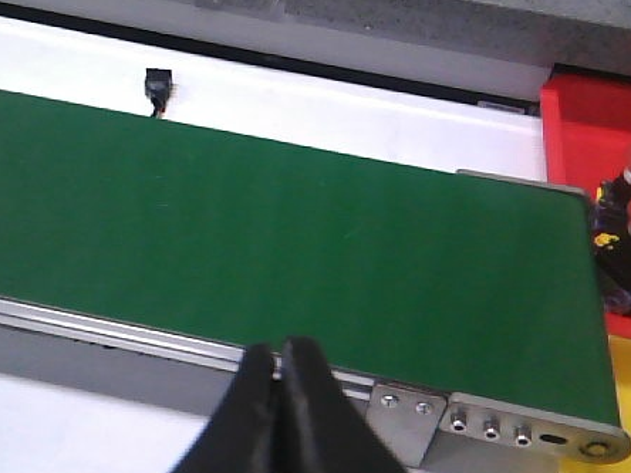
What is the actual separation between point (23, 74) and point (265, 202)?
28.8 cm

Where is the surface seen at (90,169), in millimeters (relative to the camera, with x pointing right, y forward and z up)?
(-128, 392, 38)

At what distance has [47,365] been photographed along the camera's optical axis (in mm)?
368

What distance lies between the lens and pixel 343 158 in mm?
420

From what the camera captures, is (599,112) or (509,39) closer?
(509,39)

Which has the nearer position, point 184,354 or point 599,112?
point 184,354

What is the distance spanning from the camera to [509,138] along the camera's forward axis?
56.1cm

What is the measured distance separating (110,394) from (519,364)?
21.1cm

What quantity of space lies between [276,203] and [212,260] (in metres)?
0.054

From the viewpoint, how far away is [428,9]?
0.526 meters

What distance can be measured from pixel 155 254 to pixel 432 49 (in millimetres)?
312

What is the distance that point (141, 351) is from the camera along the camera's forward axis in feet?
1.103

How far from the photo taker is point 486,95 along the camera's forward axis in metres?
0.587

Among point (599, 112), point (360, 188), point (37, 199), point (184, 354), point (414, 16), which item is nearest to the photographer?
point (184, 354)

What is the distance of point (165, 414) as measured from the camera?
1.239 feet

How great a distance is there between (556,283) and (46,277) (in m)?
0.259

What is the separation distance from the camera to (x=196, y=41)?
23.76 inches

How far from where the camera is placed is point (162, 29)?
59.4 centimetres

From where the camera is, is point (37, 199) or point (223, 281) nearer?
point (223, 281)

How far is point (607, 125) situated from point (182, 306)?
40.1 centimetres

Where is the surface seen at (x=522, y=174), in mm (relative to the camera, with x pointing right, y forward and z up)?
(155, 536, 47)

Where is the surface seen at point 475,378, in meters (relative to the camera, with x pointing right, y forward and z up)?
(0.073, 0.329, -0.065)

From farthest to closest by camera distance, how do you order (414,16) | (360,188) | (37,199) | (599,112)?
1. (599,112)
2. (414,16)
3. (360,188)
4. (37,199)
